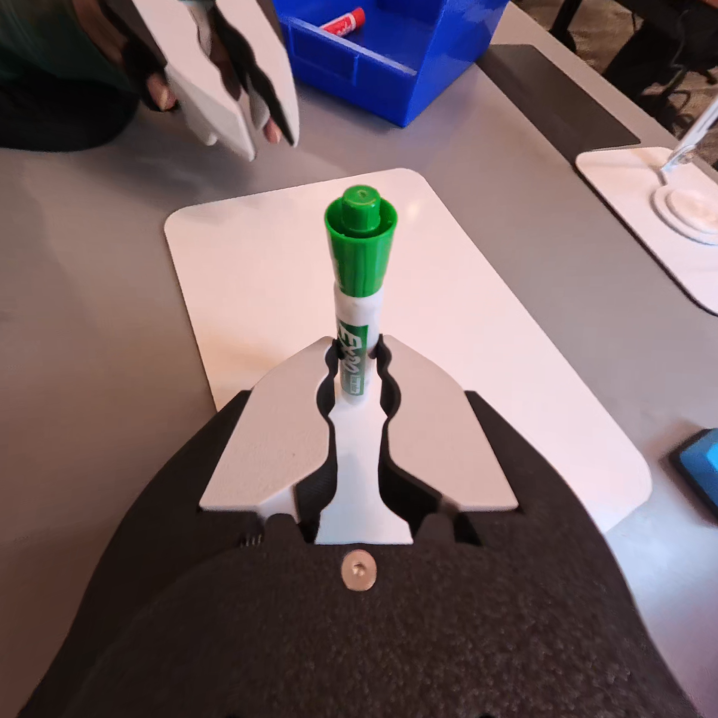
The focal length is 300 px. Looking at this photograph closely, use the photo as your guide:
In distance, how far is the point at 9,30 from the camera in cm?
21.1

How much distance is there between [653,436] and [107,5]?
1.329 ft

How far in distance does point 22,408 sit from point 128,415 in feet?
0.176

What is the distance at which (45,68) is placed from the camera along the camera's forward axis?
235 mm

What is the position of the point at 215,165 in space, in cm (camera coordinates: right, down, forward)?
(-12.5, -16.9, 26.4)

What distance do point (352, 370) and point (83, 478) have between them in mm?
148

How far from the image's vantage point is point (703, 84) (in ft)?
7.340

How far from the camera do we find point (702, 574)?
0.555ft

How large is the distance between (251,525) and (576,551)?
0.062m

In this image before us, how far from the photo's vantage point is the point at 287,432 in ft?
0.262

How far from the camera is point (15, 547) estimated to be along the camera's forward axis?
0.451ft

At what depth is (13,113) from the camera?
23.4 cm

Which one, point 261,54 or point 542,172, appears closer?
point 261,54

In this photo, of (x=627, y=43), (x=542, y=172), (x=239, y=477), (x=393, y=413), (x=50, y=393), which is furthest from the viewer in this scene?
(x=627, y=43)

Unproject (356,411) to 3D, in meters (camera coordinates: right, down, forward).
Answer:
(-0.001, 0.032, 0.183)

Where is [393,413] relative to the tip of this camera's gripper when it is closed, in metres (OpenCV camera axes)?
(0.011, 0.025, -0.049)

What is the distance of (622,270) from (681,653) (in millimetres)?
268

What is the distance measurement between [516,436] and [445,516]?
32mm

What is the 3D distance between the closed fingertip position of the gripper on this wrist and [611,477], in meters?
0.180

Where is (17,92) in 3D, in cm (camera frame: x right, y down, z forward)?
(-27.6, -21.5, 24.3)

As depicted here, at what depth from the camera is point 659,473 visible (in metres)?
0.192

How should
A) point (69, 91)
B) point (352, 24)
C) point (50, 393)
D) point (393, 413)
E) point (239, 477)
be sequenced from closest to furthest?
point (239, 477)
point (393, 413)
point (50, 393)
point (69, 91)
point (352, 24)

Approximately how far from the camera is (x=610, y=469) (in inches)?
7.36

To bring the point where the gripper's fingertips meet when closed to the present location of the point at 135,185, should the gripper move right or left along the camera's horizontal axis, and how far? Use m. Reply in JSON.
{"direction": "left", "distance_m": 0.180}

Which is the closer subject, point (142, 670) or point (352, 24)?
point (142, 670)

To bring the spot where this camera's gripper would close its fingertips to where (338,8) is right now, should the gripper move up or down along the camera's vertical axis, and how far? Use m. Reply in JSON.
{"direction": "up", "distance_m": 0.458}
